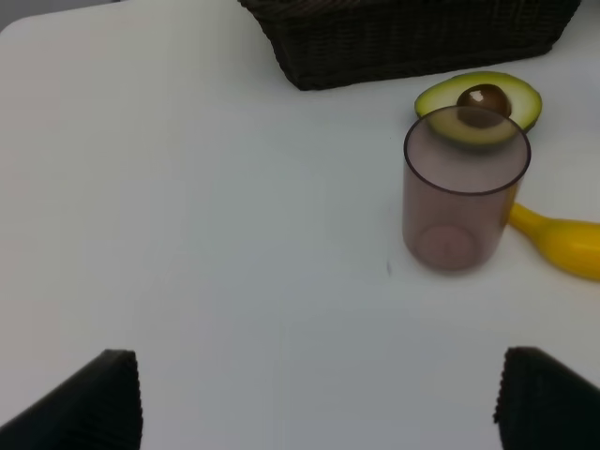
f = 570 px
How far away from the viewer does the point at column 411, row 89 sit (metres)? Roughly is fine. 0.48 metres.
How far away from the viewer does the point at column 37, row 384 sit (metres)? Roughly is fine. 0.34 metres.
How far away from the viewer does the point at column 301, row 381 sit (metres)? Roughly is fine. 0.34 metres.
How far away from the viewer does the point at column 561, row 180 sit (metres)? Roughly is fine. 0.41 metres.
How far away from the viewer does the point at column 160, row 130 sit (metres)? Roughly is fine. 0.46 metres.
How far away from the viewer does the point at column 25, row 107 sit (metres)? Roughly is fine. 0.49 metres.
